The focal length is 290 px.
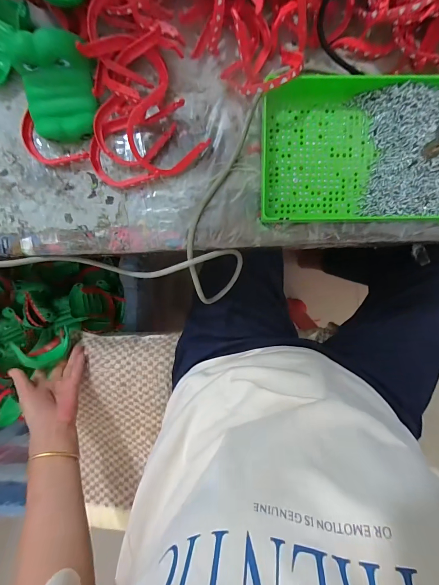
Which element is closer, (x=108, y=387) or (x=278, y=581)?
(x=278, y=581)

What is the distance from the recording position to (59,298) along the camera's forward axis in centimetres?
70.4

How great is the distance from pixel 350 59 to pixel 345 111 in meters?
0.065

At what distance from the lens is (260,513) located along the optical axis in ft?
0.607

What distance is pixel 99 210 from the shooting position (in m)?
0.344

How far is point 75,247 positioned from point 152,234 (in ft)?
0.310

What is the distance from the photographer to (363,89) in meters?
0.316

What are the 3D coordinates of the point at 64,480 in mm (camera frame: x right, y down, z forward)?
(-200, 243, 377)

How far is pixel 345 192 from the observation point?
1.084 feet

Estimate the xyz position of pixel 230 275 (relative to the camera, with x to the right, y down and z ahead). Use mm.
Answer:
(17, -26, 435)

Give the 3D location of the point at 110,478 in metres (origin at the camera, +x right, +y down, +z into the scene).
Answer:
(-0.199, 0.338, 0.530)

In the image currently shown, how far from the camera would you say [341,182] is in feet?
1.082

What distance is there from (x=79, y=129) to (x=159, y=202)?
11.4 centimetres

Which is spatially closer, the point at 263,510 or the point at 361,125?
the point at 263,510

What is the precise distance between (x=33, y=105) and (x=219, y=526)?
423mm

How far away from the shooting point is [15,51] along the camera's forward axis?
0.927ft

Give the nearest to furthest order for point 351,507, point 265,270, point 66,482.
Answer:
point 351,507
point 66,482
point 265,270

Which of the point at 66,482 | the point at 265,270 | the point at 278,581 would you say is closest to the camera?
the point at 278,581

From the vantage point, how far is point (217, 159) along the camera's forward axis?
0.338 m

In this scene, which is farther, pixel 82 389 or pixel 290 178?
pixel 82 389

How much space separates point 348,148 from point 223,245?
0.181 meters

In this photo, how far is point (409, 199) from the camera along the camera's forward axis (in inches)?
12.19

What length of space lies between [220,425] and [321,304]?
0.810 meters
